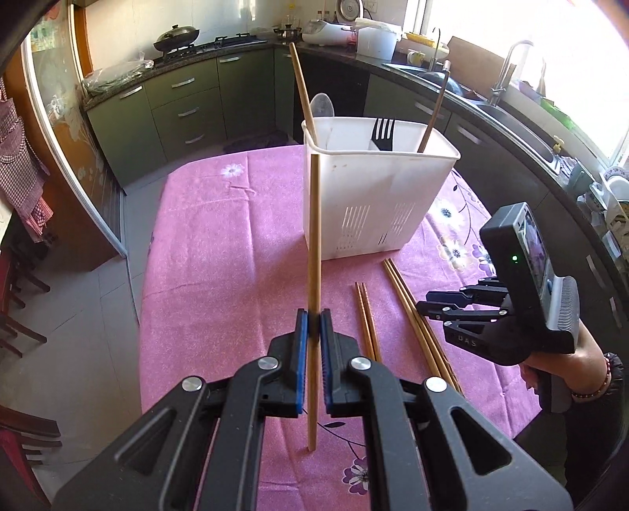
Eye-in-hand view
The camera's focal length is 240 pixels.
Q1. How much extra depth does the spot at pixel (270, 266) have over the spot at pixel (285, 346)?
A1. ~19.4 centimeters.

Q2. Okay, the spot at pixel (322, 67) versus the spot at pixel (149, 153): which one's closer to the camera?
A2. The spot at pixel (322, 67).

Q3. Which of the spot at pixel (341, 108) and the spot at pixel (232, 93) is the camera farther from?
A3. The spot at pixel (232, 93).

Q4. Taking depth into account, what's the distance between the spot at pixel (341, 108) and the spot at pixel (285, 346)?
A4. ~124.0 centimeters.

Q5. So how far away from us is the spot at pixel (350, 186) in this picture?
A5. ~19.5 centimeters.

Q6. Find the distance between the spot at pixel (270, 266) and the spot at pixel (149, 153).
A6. ~160.7 centimeters.

